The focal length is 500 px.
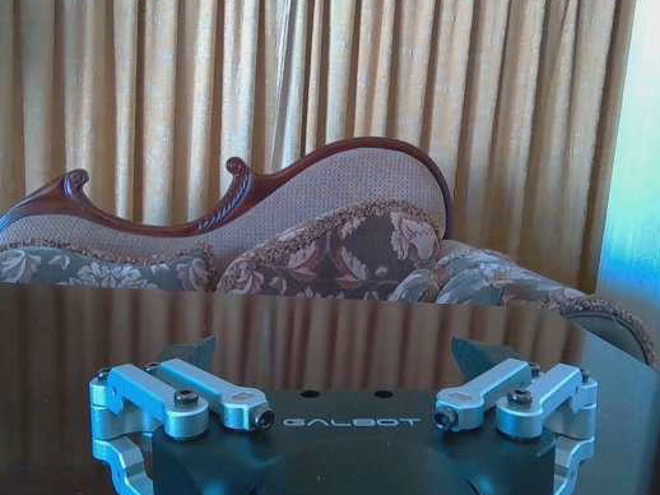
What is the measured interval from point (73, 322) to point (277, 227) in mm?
1248

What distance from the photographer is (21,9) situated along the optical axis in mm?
2058

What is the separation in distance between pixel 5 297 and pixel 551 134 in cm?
248.0

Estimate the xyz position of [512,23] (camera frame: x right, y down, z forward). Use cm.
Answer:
(86.7, -106.2, 235.2)

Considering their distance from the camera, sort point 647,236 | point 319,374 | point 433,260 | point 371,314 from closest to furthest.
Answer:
point 319,374 < point 371,314 < point 433,260 < point 647,236

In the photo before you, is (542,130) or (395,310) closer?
(395,310)

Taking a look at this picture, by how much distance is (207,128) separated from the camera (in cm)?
223.4

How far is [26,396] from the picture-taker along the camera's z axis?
35.5 centimetres

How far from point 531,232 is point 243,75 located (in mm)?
1591

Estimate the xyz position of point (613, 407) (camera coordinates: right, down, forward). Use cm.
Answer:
(23.3, 13.1, 42.0)

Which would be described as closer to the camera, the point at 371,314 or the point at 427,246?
the point at 371,314

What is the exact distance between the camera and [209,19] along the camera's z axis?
215.0cm

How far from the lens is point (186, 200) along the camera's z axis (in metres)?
2.29

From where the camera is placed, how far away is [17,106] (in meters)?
2.14

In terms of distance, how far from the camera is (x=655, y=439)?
373mm

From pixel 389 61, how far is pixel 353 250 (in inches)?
45.85

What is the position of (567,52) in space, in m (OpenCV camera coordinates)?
(1.144, -0.937, 2.401)

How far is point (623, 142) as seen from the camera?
202.9 centimetres

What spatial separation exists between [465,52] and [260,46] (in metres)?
0.96

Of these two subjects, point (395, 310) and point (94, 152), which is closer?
point (395, 310)

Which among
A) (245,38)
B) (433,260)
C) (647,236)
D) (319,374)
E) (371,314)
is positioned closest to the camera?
(319,374)

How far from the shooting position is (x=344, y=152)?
5.916 feet

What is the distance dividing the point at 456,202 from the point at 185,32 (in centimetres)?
148.8
